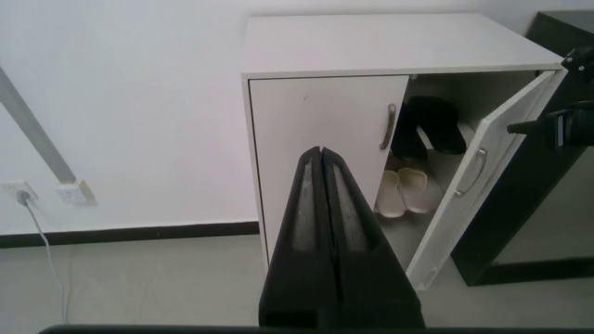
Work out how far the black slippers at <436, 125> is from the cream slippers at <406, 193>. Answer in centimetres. 20.1
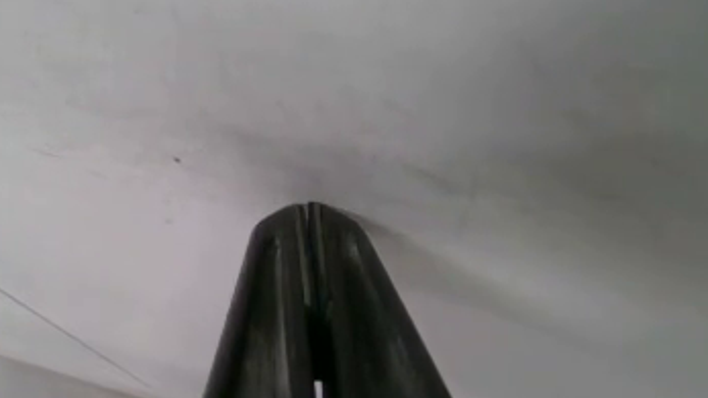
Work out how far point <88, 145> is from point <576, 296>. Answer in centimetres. 13.4
